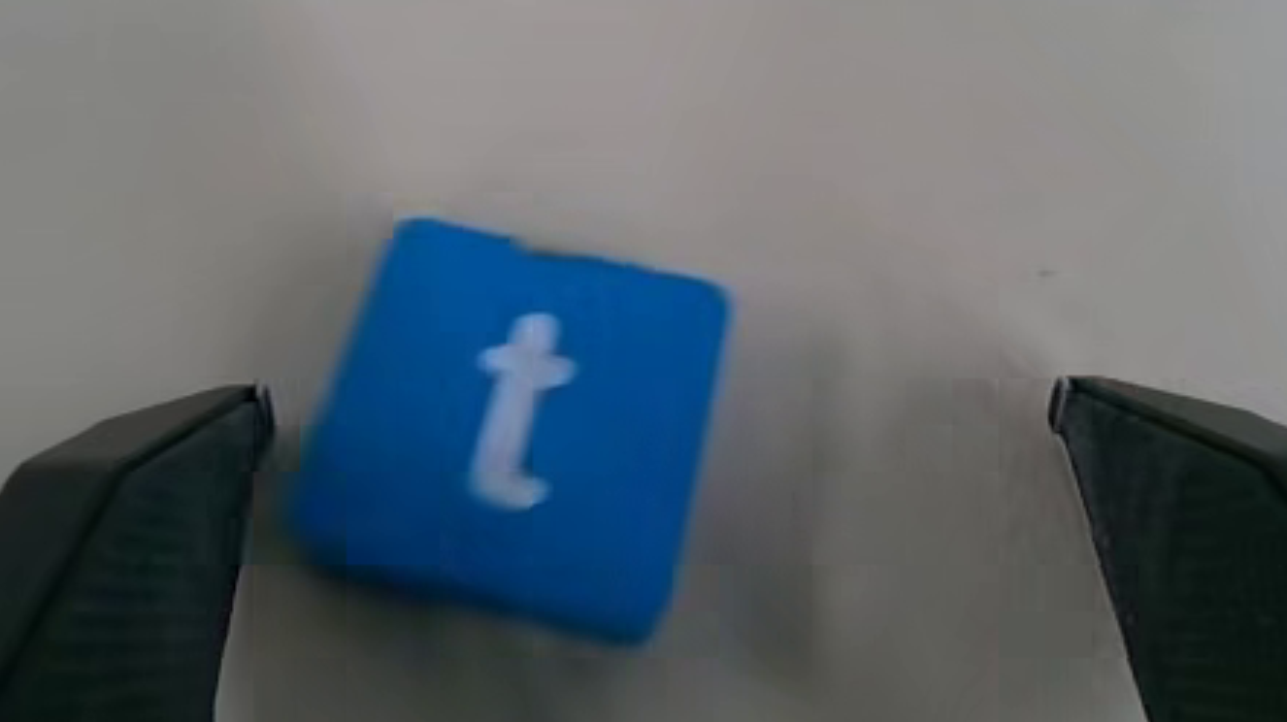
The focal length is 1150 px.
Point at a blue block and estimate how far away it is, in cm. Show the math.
Location: (505, 441)
Endpoints: (333, 388), (697, 469)
Apparent span = sqrt((697 - 333)^2 + (469 - 388)^2) = 373 px
Physical span ≈ 3.1 cm
Distance from the camera = focal length * physical span / apparent span = 1150 * 3.1 / 373 = 9.6 cm
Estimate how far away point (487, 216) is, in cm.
11.5
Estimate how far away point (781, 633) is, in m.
0.10
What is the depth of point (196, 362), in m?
0.11
